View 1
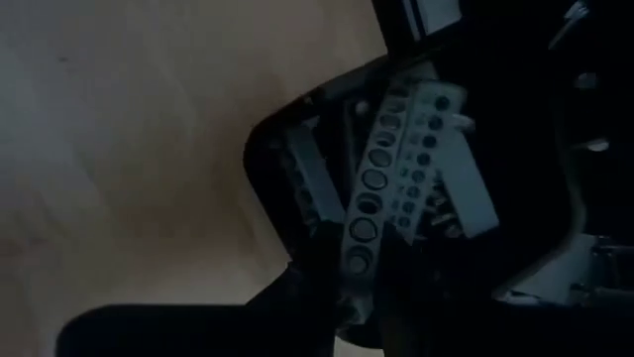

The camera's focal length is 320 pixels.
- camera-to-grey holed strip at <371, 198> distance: 0.099m.
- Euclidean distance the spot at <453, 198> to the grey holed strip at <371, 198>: 0.056m.
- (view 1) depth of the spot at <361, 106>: 0.113m.
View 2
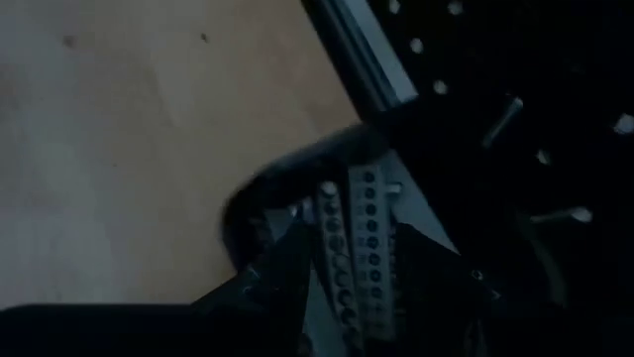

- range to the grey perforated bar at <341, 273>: 0.130m.
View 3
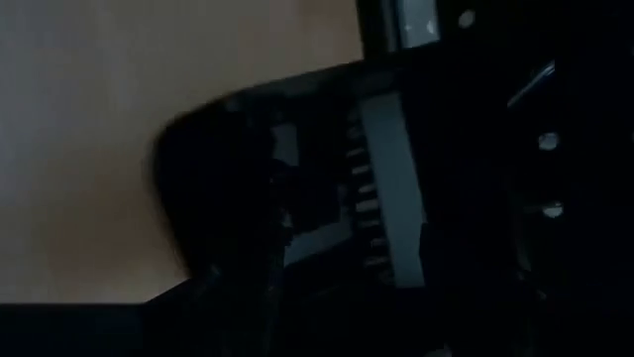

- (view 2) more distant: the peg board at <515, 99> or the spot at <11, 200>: The peg board at <515, 99>.
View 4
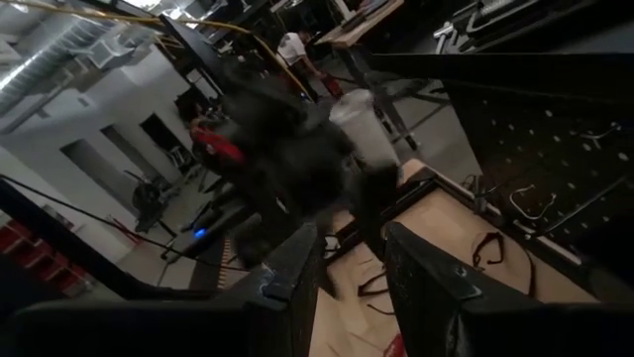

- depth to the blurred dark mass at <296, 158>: 0.310m.
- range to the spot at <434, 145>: 2.860m.
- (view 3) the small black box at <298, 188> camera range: 0.129m.
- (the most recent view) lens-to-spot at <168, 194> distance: 5.643m.
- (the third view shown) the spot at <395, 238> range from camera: 0.135m.
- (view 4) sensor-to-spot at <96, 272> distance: 0.709m.
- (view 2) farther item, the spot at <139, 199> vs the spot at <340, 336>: The spot at <139, 199>.
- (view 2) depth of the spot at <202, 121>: 0.184m.
